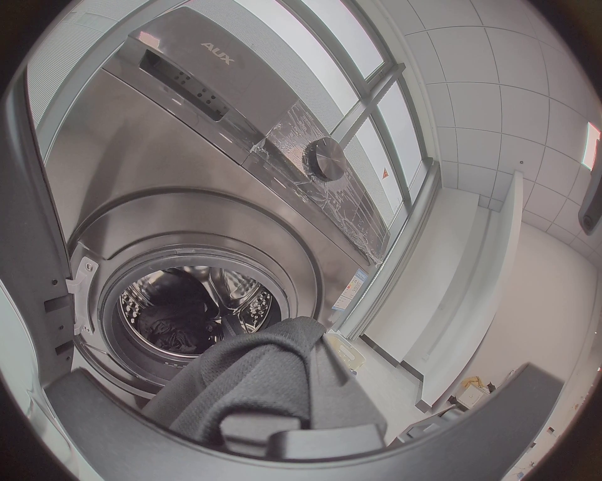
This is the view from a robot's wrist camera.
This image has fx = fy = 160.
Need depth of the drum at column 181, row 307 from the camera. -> 423 mm
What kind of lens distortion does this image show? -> Fisheye, with curved edges
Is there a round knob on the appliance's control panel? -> Yes, there is.
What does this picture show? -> A gripper holds a dark grey cloth in front of an open front-loading washing machine with dark fabric inside, near a window.
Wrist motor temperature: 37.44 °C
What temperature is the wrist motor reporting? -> 37.44 °C
